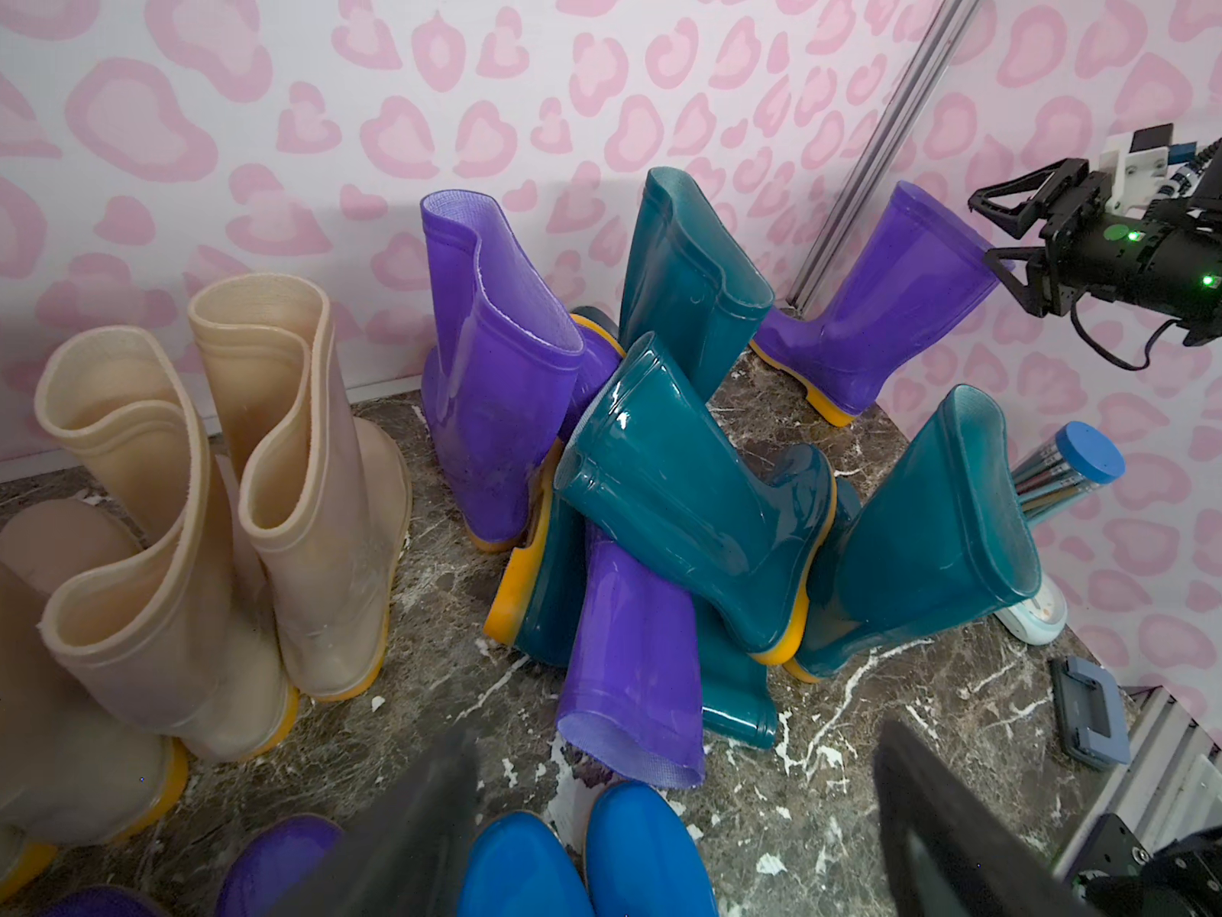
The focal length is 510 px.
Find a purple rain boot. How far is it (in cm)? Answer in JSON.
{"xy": [504, 361], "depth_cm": 31.7}
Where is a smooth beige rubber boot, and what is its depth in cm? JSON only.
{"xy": [321, 466], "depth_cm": 21.9}
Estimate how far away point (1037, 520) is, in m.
0.59
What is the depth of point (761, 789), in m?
0.45
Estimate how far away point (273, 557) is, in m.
0.20
